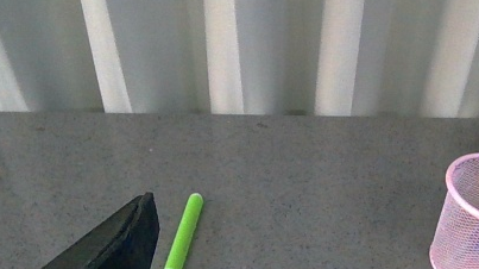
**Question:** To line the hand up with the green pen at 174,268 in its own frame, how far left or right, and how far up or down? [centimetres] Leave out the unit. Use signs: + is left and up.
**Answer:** (11.9, -25.1)

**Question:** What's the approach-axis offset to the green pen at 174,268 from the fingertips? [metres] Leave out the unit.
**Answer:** 0.212

